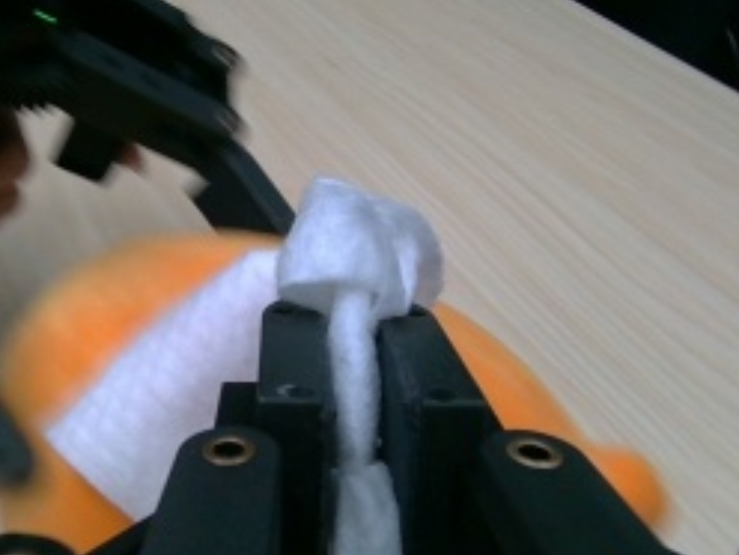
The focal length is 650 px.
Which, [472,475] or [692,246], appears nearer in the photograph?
[472,475]

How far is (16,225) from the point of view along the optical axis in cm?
27.9

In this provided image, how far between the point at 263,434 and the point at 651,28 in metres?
1.688

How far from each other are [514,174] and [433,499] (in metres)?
0.324

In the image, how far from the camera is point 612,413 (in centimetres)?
27.4

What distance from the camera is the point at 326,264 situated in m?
0.094

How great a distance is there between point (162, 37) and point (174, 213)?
13.7 cm

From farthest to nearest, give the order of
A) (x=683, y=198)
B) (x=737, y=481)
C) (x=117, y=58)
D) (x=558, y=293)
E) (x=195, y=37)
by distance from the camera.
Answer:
(x=683, y=198) > (x=558, y=293) > (x=737, y=481) > (x=195, y=37) > (x=117, y=58)

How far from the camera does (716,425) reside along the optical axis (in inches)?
11.03

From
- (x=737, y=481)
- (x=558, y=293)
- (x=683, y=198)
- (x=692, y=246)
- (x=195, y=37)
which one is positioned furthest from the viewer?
(x=683, y=198)

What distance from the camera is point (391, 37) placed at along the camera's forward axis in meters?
0.474

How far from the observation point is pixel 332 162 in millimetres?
356

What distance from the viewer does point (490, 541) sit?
0.225 ft

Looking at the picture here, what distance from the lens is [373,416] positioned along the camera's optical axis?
0.086 metres

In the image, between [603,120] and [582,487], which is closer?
[582,487]

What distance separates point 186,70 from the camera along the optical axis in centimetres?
18.2

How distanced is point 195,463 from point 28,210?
0.883 feet

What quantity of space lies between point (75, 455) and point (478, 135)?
348 millimetres

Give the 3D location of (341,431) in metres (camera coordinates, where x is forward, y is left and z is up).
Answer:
(0.085, 0.004, -0.020)

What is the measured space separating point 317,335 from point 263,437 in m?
0.021

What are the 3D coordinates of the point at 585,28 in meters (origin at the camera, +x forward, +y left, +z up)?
(0.539, -0.165, 0.194)

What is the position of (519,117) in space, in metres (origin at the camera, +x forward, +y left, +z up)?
(0.425, -0.092, 0.099)
